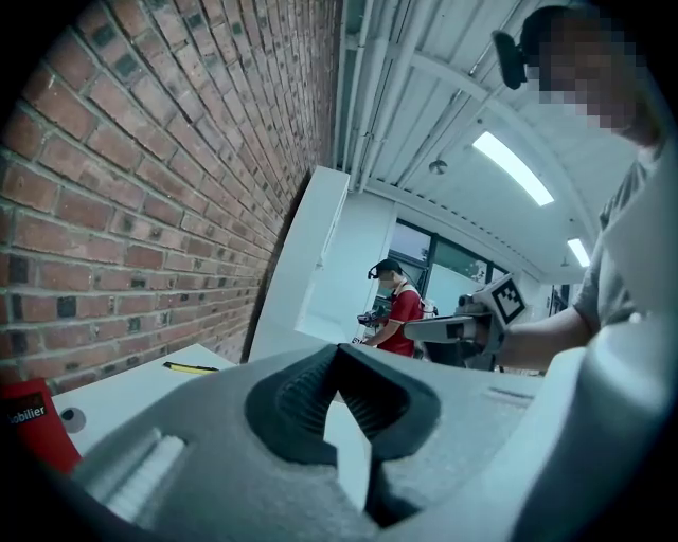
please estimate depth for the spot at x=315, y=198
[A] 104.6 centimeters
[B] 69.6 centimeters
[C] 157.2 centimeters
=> A
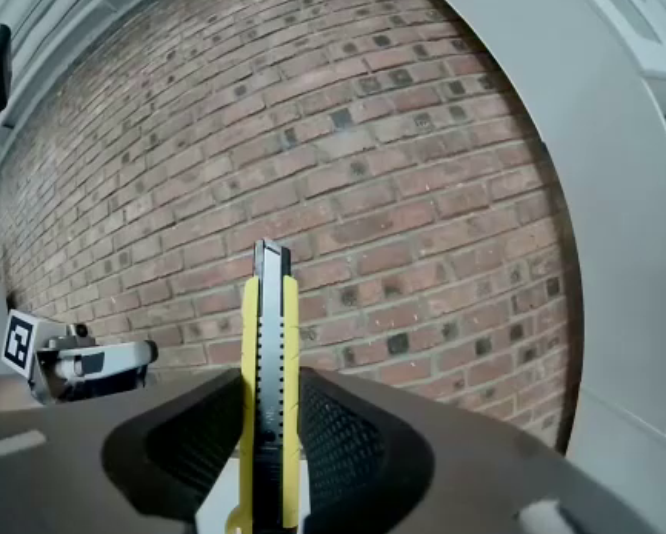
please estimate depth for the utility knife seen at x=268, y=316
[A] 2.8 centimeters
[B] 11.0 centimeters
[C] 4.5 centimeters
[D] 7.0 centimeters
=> B
